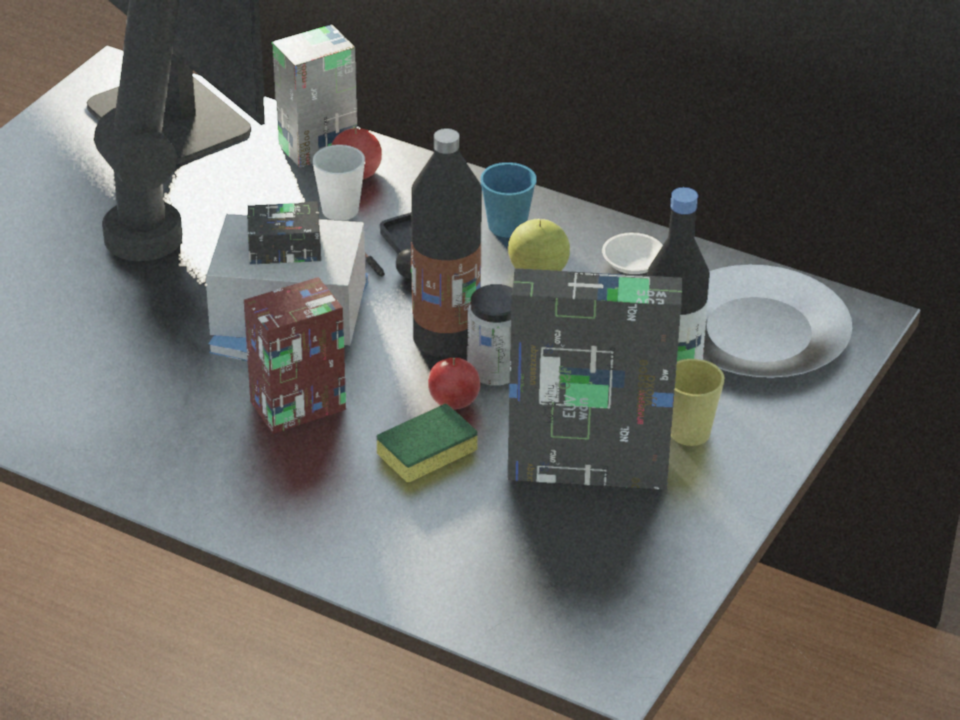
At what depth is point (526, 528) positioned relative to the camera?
2.831 metres

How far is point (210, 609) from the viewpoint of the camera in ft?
13.129

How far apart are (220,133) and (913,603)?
1.412 meters

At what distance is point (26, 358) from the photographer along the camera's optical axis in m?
3.069

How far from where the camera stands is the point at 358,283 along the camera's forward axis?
3.106m

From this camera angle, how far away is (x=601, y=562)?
278.8cm

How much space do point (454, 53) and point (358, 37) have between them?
18.0 cm

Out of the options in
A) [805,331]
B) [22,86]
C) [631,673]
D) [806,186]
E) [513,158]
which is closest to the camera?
[631,673]

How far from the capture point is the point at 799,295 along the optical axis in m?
3.171

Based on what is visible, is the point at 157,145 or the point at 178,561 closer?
the point at 157,145

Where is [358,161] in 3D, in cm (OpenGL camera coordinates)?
(-16.7, 27.3, -329.6)

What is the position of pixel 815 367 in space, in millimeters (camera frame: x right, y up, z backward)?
(425, -9, -3039)

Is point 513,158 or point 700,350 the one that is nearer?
point 700,350

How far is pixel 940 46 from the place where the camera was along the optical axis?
3354 mm

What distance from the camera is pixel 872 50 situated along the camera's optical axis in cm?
341.3

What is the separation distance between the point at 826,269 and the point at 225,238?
3.415 ft

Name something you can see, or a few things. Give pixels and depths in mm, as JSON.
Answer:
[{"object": "jar", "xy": [490, 333], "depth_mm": 2976}]

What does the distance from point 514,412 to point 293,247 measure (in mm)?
398
